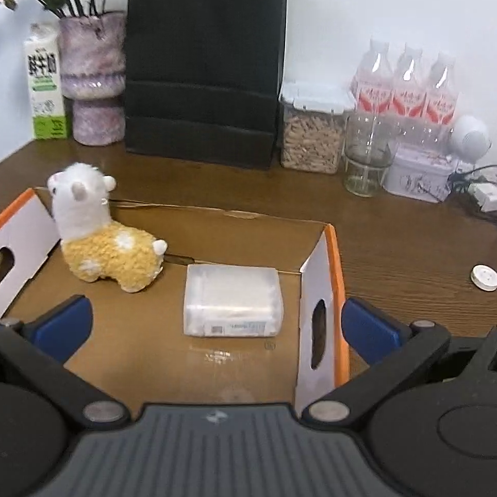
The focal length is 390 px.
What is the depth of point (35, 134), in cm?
71.0
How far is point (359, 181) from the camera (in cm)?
56.8
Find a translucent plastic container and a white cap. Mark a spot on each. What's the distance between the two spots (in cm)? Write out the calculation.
Translucent plastic container: pixel (316, 111), depth: about 56.3 cm
White cap: pixel (485, 277), depth: about 39.0 cm
Offset in the image plane: about 29.7 cm
Depth offset = 56.3 - 39.0 = 17.3 cm
Distance = sqrt(offset in the image plane^2 + depth offset^2) = sqrt(29.7^2 + 17.3^2) = 34.4 cm
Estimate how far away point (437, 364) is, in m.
0.076
